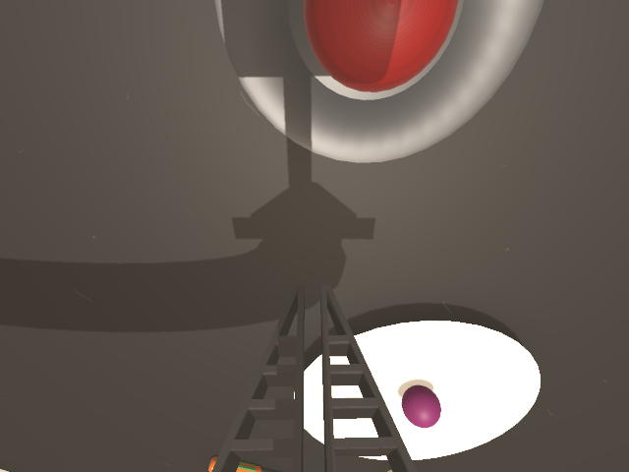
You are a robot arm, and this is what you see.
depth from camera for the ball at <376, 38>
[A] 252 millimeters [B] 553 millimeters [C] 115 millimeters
C
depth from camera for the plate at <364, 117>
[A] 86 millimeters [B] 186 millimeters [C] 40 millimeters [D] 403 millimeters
B
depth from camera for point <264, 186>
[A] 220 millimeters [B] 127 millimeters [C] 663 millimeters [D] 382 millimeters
A
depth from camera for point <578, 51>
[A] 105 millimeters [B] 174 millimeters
B
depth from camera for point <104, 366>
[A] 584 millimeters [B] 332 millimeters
B
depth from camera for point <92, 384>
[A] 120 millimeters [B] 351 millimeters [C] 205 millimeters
B
